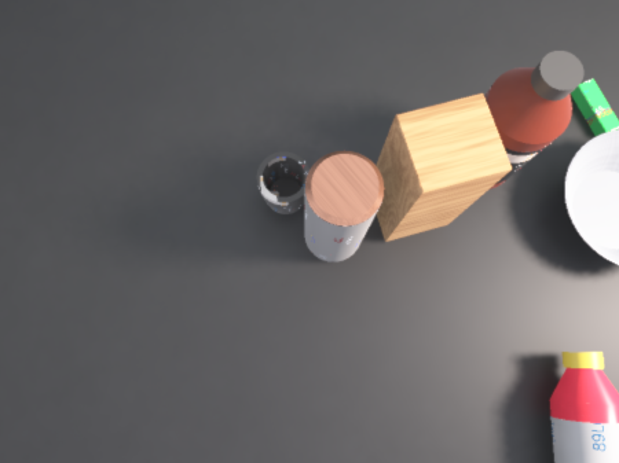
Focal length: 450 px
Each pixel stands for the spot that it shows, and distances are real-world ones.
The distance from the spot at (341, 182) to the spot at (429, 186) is 5.7 centimeters.
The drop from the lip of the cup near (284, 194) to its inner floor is 4.2 centimeters.
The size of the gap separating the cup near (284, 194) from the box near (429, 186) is 5.6 centimeters.
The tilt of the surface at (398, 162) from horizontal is 90°.
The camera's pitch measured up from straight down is 15°.
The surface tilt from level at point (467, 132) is 0°.
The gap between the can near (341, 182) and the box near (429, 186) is 2.0 centimeters.
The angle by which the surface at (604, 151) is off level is 54°.
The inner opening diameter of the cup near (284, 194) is 3.7 centimeters.
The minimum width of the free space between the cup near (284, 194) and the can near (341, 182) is 1.0 centimeters.
